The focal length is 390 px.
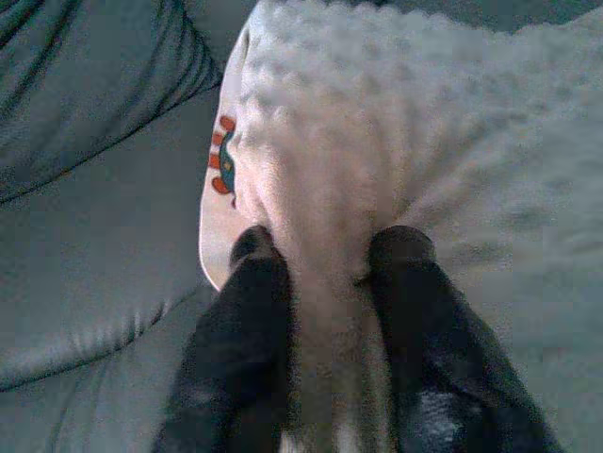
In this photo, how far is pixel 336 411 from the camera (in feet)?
0.24

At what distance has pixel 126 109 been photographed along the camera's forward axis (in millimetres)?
492

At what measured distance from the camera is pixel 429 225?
0.10 meters

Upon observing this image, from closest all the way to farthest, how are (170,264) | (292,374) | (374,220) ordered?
(292,374) → (374,220) → (170,264)

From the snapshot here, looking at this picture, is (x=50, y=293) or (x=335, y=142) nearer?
(x=335, y=142)

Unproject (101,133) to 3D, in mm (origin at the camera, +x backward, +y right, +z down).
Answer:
(-505, -270, -123)

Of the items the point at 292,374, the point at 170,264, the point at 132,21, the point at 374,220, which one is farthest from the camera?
the point at 132,21

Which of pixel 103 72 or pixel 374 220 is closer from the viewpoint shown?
pixel 374 220

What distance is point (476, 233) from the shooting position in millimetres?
103

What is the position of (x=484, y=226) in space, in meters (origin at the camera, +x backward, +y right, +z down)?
(-0.104, 0.049, 0.000)

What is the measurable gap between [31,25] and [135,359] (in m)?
0.40

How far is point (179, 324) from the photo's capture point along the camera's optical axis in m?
0.33

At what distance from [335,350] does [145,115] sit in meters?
0.50

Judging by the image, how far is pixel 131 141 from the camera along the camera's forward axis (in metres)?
0.52

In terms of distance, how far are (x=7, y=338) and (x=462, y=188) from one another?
0.50 metres

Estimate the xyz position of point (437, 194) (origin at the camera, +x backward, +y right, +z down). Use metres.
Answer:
(-0.107, 0.037, -0.009)

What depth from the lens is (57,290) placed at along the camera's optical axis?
42.4 cm

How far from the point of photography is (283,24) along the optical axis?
14.7 centimetres

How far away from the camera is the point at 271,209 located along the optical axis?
3.47 inches

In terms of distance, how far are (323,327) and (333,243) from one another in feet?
0.06

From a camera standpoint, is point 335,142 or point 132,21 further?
point 132,21

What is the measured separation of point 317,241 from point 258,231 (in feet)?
0.04

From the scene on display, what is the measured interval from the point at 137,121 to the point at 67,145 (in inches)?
4.06
